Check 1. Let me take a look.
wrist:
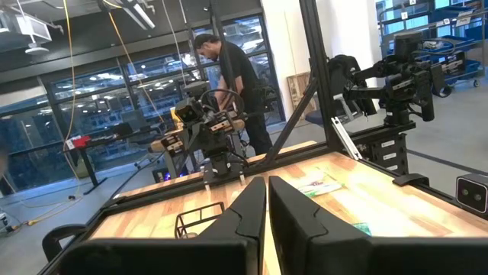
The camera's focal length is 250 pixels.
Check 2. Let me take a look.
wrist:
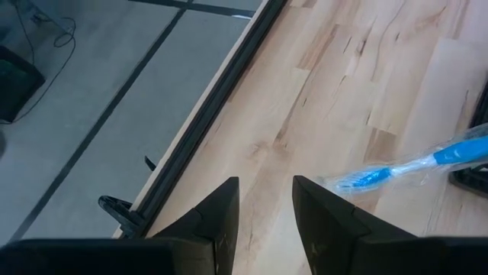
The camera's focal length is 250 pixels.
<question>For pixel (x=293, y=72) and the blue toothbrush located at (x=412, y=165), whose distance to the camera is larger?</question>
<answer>Pixel (x=293, y=72).</answer>
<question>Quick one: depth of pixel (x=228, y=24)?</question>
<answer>179 centimeters.</answer>
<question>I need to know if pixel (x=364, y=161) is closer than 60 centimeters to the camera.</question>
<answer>Yes.</answer>
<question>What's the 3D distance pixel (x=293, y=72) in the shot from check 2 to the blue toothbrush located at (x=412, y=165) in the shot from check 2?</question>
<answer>24 centimeters.</answer>
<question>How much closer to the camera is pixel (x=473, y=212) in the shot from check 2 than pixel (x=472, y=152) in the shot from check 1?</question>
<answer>195 centimeters.</answer>
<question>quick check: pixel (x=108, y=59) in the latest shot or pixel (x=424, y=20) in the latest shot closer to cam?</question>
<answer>Pixel (x=424, y=20) in the latest shot.</answer>
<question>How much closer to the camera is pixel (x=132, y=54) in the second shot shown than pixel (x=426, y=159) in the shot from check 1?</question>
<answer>31 centimeters.</answer>
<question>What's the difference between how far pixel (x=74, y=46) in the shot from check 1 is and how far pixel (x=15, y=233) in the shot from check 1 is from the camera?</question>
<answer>74 centimeters.</answer>
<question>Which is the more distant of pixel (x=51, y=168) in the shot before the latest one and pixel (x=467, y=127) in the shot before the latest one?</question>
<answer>Pixel (x=51, y=168) in the shot before the latest one.</answer>
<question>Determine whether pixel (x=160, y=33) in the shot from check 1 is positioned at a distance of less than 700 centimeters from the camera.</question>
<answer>Yes.</answer>
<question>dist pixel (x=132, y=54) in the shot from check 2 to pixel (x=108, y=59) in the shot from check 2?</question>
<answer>25 centimeters.</answer>
